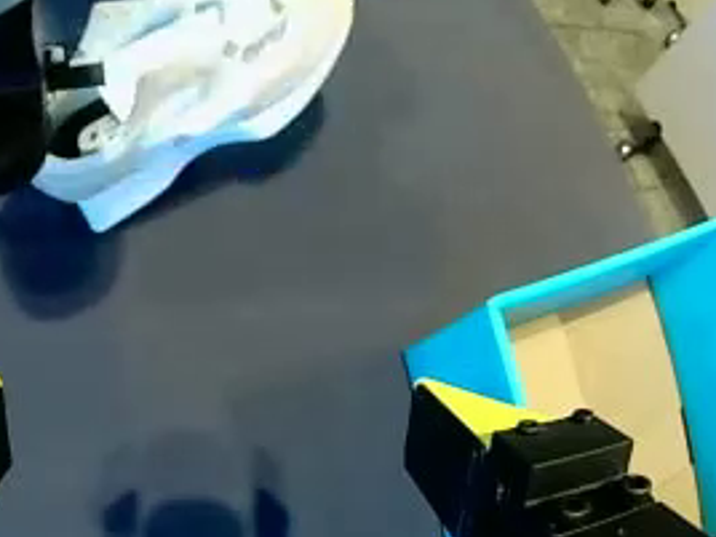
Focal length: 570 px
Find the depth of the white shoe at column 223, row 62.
351 mm
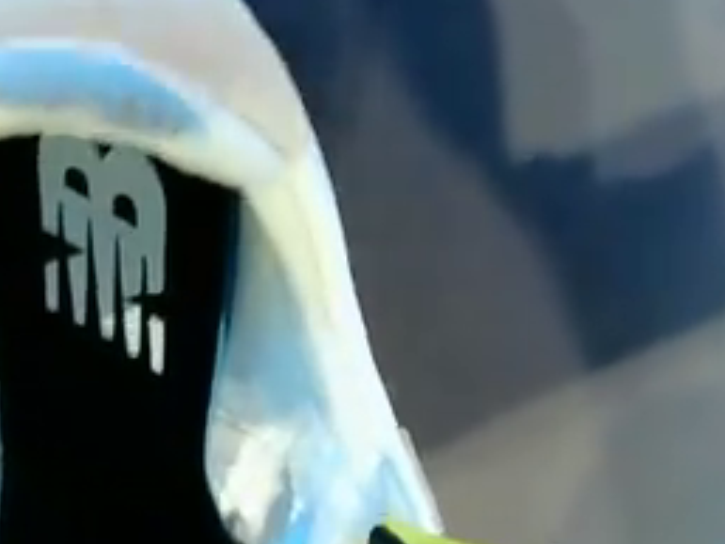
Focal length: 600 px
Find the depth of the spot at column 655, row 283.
251 mm
